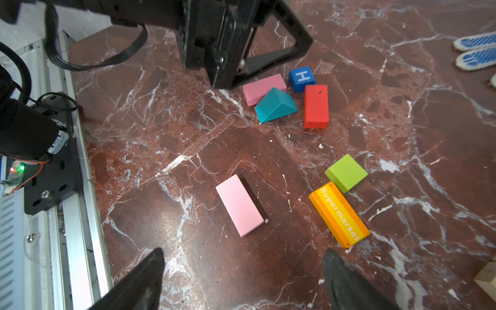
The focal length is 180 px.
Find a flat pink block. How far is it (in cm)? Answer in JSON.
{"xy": [239, 206], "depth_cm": 19.7}
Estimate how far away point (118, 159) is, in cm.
25.9
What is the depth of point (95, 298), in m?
0.191
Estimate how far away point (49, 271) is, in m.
0.204
